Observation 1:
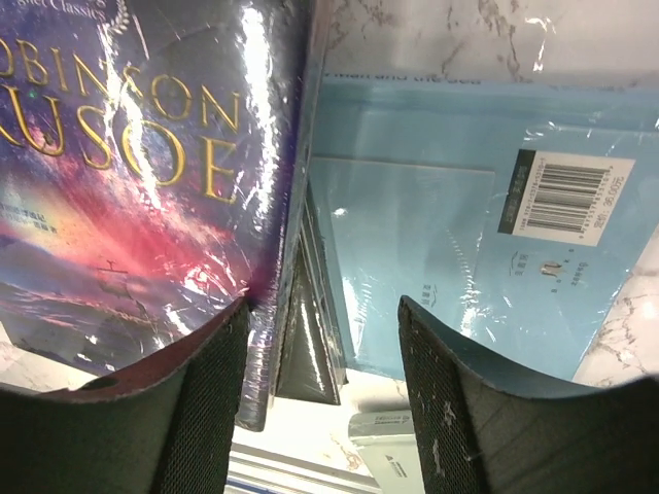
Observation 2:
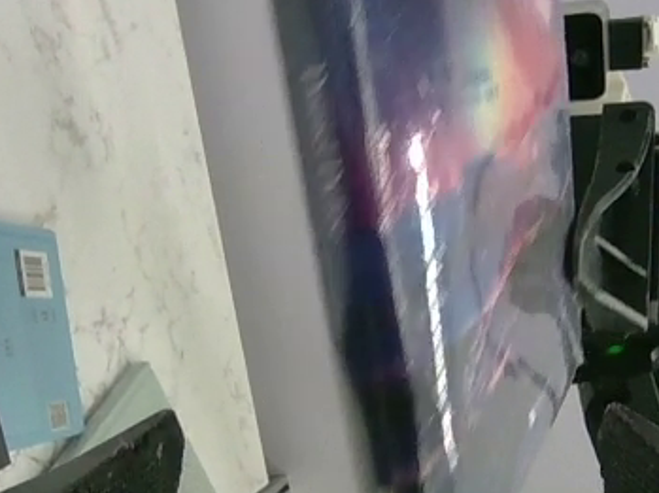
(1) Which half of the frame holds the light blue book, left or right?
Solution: Left
